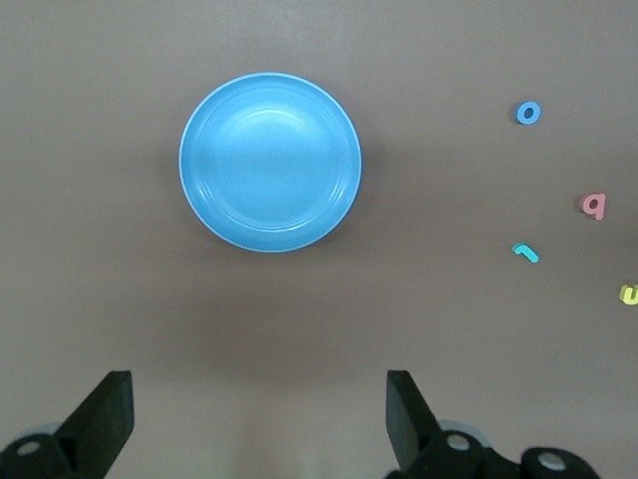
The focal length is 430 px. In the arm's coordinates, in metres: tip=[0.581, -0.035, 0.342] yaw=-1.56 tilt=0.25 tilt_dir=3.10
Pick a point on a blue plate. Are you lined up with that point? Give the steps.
Blue plate: pixel (270, 153)
Spot straight below the gripper: (282, 171)
Error right in the image ≈ -0.013 m
Error up in the image ≈ 0.020 m
Image right, in the arm's axes = (cos(yaw), sin(yaw)) = (cos(-1.56), sin(-1.56)) = (0.011, -1.000)
Image up, in the arm's axes = (-sin(yaw), cos(yaw)) = (1.000, 0.011)
Move = error right · image right + error up · image up = -0.013 · (0.011, -1.000) + 0.020 · (1.000, 0.011) = (0.020, 0.013) m
Target = tip + move = (0.581, -0.035) + (0.020, 0.013) = (0.601, -0.022) m
Distance to move = √(0.020² + 0.013²) = 0.024 m
Lined up (within 0.02 m)? 0.024 ≥ 0.02, so no
